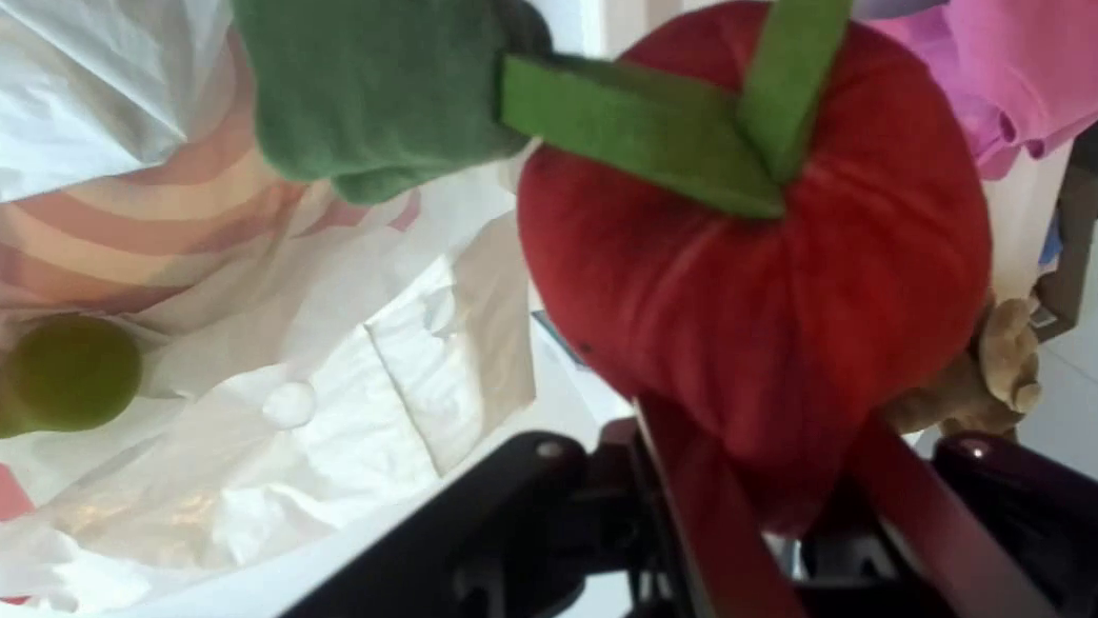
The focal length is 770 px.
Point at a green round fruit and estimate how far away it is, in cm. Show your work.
Location: (73, 374)
Opposite edges: (51, 316), (61, 432)
Apparent size = √((61 - 51)² + (432 - 316)²) = 116 px
Physical size ≈ 6.9 cm
Distance from the camera = focal length × physical size / apparent size = 770 × 6.9 / 116 = 45.8 cm
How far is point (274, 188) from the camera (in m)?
0.468
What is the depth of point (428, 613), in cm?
8.4
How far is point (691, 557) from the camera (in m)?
0.087
